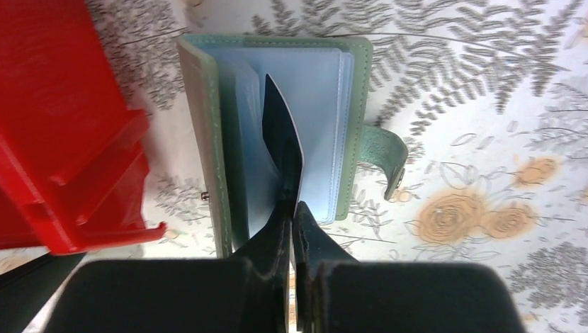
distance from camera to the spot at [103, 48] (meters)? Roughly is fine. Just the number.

0.14

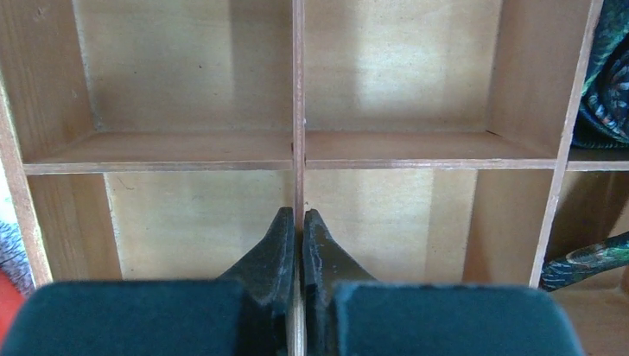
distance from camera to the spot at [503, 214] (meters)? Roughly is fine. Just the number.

0.15

